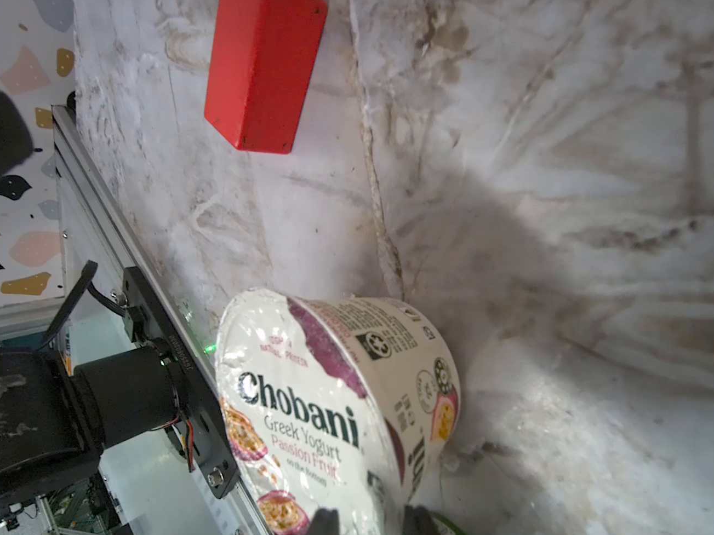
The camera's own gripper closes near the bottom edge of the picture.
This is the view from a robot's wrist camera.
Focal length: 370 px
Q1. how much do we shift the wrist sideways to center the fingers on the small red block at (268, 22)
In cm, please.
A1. left: 3.8 centimeters

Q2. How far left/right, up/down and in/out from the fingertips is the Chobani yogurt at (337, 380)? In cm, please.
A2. left: 0.9 centimeters / up: 3.2 centimeters / forward: 1.5 centimeters

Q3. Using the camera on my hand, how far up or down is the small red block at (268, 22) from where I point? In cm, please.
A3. up: 11.7 centimeters

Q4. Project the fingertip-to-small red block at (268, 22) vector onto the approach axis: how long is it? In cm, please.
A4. 9.9 centimeters

